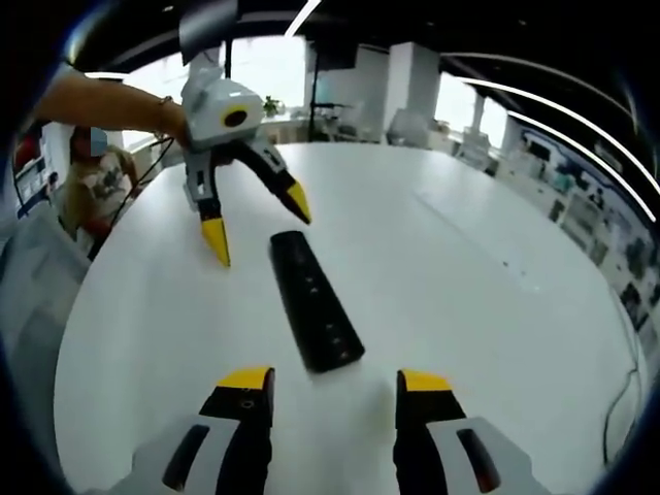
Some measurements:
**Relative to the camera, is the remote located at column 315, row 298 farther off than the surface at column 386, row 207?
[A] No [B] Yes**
[A]

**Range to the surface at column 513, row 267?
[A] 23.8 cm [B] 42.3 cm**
[A]

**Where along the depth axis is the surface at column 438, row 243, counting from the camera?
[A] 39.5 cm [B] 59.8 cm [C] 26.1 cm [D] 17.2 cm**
[C]

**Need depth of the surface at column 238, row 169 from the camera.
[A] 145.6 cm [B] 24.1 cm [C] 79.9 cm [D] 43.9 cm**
[D]

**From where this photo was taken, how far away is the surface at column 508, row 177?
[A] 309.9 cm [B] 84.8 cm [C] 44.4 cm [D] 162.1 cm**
[D]

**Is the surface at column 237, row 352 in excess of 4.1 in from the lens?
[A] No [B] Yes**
[B]

